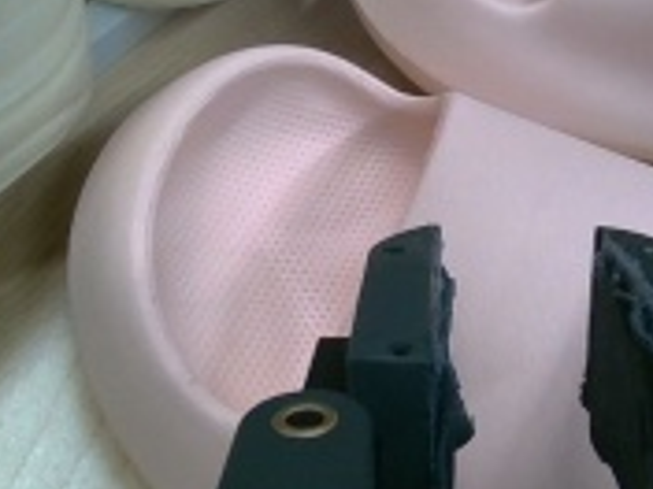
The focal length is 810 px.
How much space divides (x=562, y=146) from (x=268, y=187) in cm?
6.4

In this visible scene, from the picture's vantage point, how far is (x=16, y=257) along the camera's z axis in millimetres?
184

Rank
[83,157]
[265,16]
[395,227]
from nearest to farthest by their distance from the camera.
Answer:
[395,227] → [83,157] → [265,16]

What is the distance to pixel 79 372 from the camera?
0.173 meters

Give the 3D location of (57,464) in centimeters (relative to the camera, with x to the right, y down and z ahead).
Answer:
(-5.2, 4.3, 16.3)

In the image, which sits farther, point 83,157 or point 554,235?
point 83,157

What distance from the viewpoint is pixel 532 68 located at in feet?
0.657

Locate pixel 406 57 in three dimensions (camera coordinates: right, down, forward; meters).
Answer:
(0.021, -0.048, 0.209)

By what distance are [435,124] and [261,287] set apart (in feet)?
0.161

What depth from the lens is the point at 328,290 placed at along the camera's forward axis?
17.3 cm

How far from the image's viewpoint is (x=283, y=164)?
18.1 centimetres

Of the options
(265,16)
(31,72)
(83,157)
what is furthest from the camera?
(265,16)

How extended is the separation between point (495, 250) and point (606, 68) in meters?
0.089

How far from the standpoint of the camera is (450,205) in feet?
0.470

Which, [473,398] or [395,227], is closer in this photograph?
[473,398]

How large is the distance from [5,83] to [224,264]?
2.02 inches

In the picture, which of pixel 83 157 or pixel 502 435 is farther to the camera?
pixel 83 157

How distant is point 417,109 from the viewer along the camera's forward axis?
177 millimetres

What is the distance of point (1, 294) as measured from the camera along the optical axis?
17.8cm

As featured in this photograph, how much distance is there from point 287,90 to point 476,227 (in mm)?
59

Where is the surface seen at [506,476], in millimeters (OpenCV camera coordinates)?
(28, 36, 121)

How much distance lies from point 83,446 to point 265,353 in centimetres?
4.0

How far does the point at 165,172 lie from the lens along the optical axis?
0.155 metres
